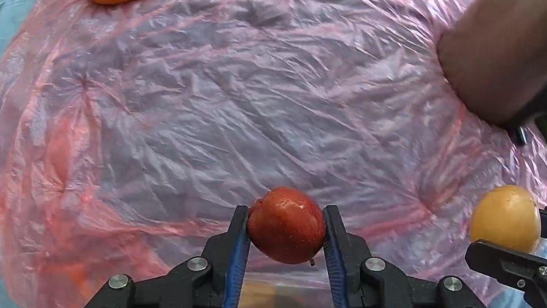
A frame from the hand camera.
From the camera's perspective, is 'to the left of the yellow fruit at pixel (505, 217)' a wrong description of where the red pomegranate is? No
Which way does the yellow fruit at pixel (505, 217) slide in the picture if it's pulled away from the red pomegranate, right or left? Right
